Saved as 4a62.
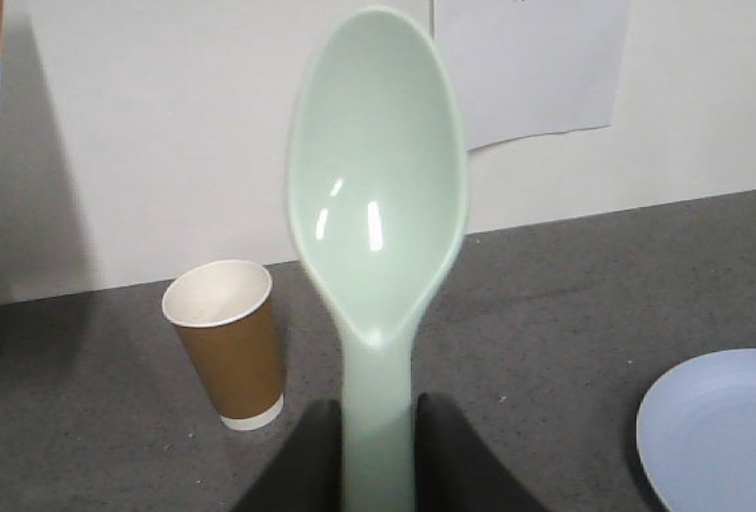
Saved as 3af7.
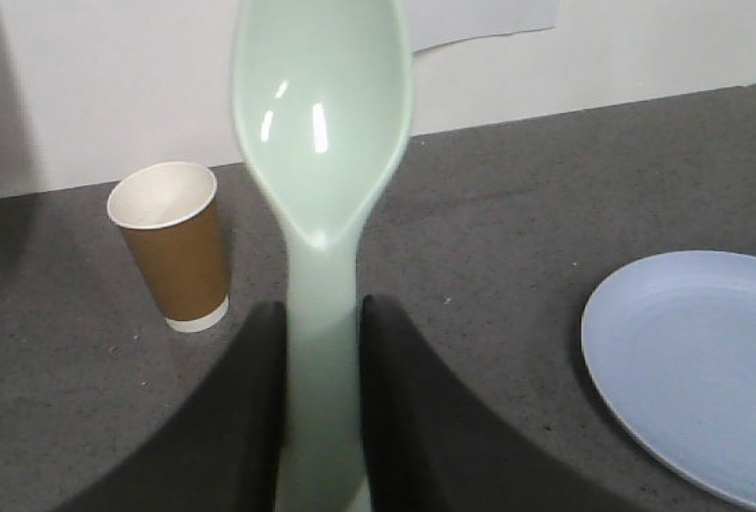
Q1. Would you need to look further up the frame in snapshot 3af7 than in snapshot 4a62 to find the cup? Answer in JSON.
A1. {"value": "yes"}

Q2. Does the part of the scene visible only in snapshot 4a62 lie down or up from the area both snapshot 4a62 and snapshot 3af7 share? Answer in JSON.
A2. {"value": "up"}

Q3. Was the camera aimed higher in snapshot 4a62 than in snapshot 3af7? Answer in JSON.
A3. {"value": "yes"}

